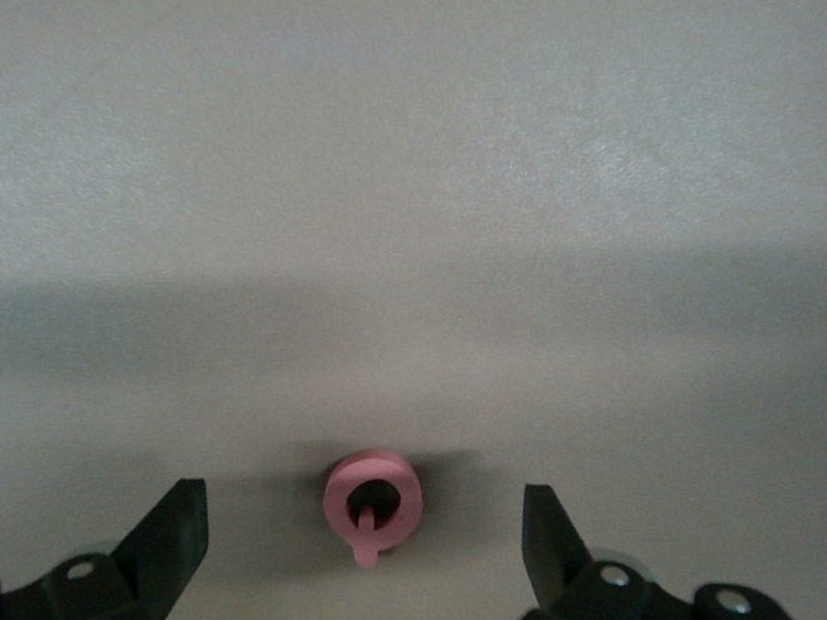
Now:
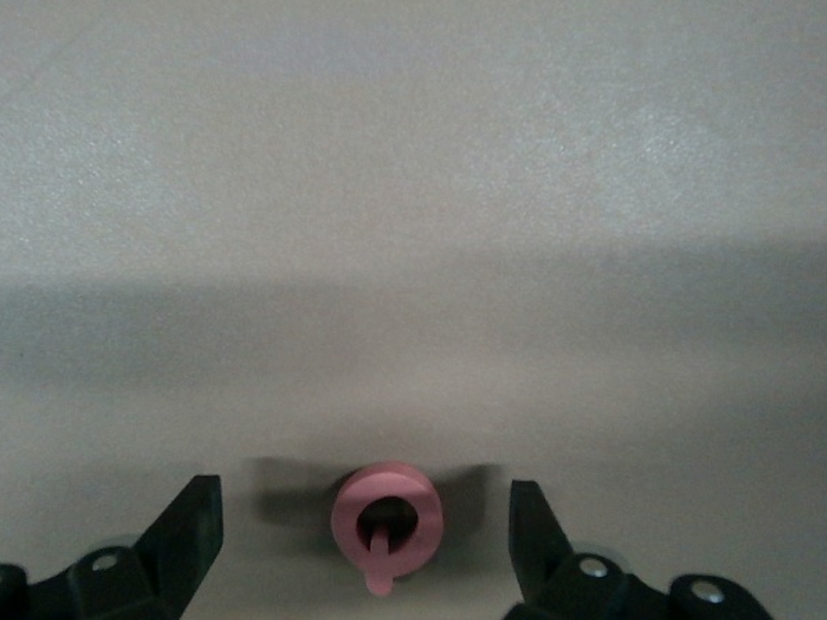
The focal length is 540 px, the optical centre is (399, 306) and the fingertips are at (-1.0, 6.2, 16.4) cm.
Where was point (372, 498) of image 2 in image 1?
[360, 481]
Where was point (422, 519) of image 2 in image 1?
[404, 499]
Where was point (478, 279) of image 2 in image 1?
[453, 288]
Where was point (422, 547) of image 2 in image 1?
[404, 523]
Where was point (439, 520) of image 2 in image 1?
[419, 500]
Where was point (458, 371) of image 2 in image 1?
[437, 368]
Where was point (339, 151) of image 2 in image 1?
[330, 175]
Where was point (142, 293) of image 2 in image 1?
[153, 300]
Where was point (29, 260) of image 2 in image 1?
[50, 269]
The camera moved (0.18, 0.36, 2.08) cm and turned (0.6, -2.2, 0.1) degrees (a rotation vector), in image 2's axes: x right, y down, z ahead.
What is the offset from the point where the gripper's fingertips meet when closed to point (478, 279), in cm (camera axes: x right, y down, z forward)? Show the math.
In image 1: (453, 288)
Lens distortion: small
With the camera's turn undone = (453, 288) rotated by (-0.6, 2.2, -0.1) degrees = (474, 293)
Disparity in y = 293 - 279 = 14 px
Pixels from centre = 293 - 306 = -13 px
Depth = (focal length * move down - pixels from centre * move ahead) / disparity = (540 * 0.36 - (-13) * 2.08) / 14 = (194.4 - (-27.04)) / 14 = 221.44 / 14 = 15.8 cm
Right of the camera = (x - centre x) * depth / focal length = (478 - 399) * 15.8 / 540 = 2.3 cm
Down from the camera = (y - centre y) * depth / focal length = (279 - 306) * 15.8 / 540 = -0.8 cm
Offset = (right, down, depth) - fingertips = (2.3, -0.8, 15.8) - (-1.0, 6.2, 16.4) = (3.3, -7.0, -0.6) cm
Between the fingers? no
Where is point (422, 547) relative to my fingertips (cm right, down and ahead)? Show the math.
In image 1: (404, 523)
Lens distortion: small
With the camera's turn undone = (404, 523) rotated by (-0.6, 2.2, -0.1) degrees = (425, 530)
Disparity in y = 530 - 547 = -17 px
Pixels from centre = 530 - 306 = 224 px
Depth = (focal length * move down - pixels from centre * move ahead) / disparity = (540 * 0.36 - 224 * 2.08) / (-17) = (194.4 - 465.92) / (-17) = -271.52 / (-17) = 16.0 cm
Right of the camera = (x - centre x) * depth / focal length = (422 - 399) * 16.0 / 540 = 0.7 cm
Down from the camera = (y - centre y) * depth / focal length = (547 - 306) * 16.0 / 540 = 7.1 cm
Offset = (right, down, depth) - fingertips = (0.7, 7.1, 16.0) - (-1.0, 6.2, 16.4) = (1.7, 0.9, -0.4) cm
Between the fingers? yes
